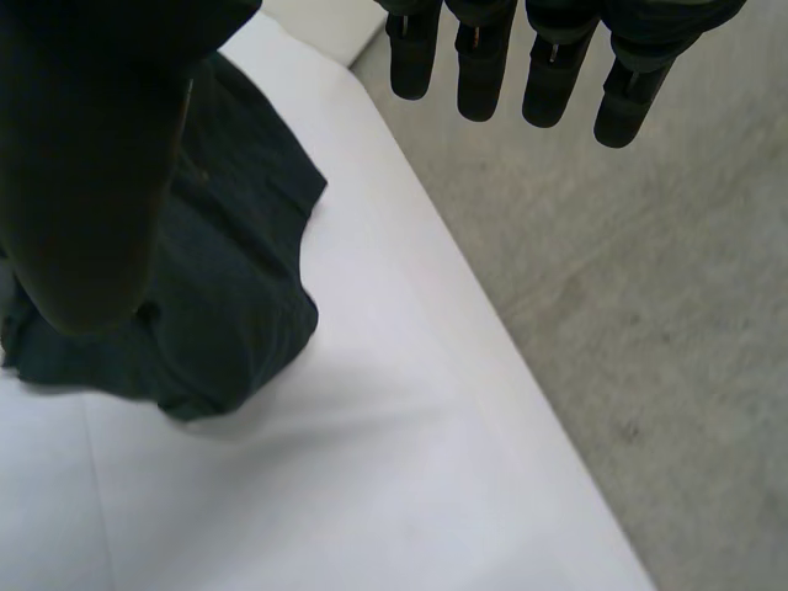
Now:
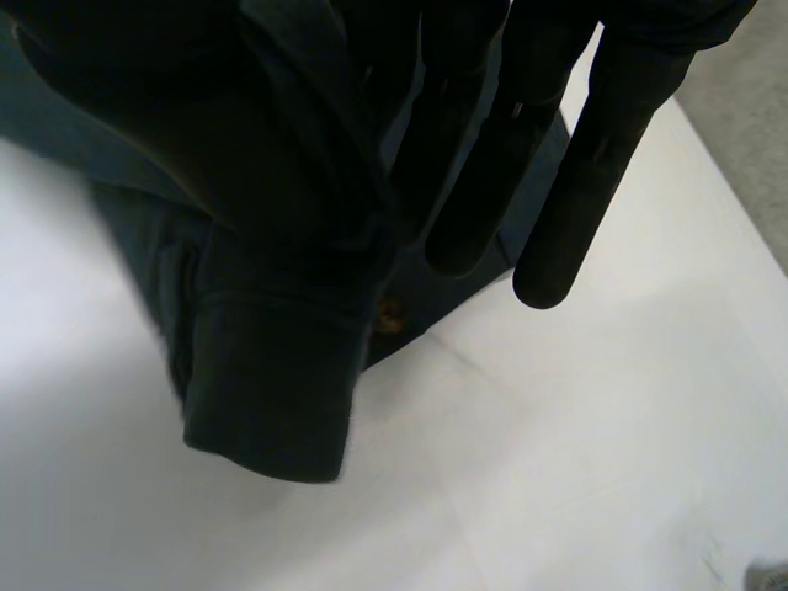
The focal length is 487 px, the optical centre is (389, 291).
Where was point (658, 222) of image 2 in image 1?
[491, 481]
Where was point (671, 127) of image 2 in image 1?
[508, 371]
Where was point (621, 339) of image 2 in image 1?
out of view
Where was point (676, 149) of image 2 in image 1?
[512, 394]
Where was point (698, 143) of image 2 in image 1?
[533, 383]
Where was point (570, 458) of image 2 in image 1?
out of view
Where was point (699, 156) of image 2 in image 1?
[534, 398]
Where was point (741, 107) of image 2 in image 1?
[564, 357]
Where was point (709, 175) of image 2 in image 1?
[543, 416]
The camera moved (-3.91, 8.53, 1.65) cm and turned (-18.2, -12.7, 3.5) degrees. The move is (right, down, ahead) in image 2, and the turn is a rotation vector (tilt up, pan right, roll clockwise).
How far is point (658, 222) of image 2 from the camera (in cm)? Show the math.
Match in image 1: (491, 481)
Lens distortion: small
Corrected for the turn = (491, 481) rotated by (18.2, 12.7, -3.5) degrees = (607, 315)
Shift in y = 315 − 222 = 93 px
Pixels from centre = 315 − 291 = 24 px
Depth = (focal length × move down − pixels from centre × move ahead) ÷ shift = (487 × 8.53 − 24 × 1.65) ÷ 93 = (4154.11 − 39.6) ÷ 93 = 4114.51 ÷ 93 = 44.2 cm
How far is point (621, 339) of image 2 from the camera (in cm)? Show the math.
Match in image 1: out of view, so can't triangulate
Depth ≈ 33.3 cm
